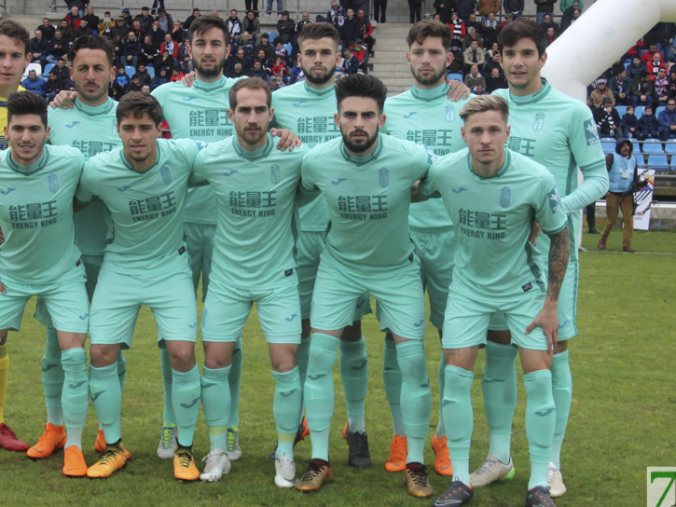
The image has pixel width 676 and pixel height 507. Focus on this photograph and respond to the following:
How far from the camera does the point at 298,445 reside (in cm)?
561

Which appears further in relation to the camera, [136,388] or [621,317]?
[621,317]

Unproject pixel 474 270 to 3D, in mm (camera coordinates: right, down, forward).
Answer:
(710, 90, 4713)

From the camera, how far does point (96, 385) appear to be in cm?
484

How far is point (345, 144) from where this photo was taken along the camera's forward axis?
4.79 m

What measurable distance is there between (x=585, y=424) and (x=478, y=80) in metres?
17.6

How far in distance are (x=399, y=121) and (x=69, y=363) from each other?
2.44 metres

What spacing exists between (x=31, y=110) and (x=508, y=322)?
280 centimetres

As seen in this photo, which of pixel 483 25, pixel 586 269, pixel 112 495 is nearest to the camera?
pixel 112 495

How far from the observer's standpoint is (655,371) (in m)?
7.50

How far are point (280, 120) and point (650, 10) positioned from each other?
859 cm

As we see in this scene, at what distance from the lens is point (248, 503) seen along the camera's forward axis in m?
4.46

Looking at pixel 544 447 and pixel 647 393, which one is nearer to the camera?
pixel 544 447

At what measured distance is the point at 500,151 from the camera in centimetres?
452

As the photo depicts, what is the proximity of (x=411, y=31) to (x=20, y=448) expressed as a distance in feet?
11.3

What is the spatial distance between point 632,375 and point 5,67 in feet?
17.4

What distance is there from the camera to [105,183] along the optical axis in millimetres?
4868

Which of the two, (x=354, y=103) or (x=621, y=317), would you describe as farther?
(x=621, y=317)

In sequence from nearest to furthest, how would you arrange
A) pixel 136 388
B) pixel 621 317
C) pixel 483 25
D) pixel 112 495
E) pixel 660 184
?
pixel 112 495
pixel 136 388
pixel 621 317
pixel 660 184
pixel 483 25

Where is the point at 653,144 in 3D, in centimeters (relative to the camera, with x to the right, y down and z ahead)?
(795, -275, 2311)

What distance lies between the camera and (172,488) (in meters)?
4.63

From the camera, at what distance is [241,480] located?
15.8 feet

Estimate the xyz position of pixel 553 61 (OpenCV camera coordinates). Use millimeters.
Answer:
(2773, -2478, 11699)
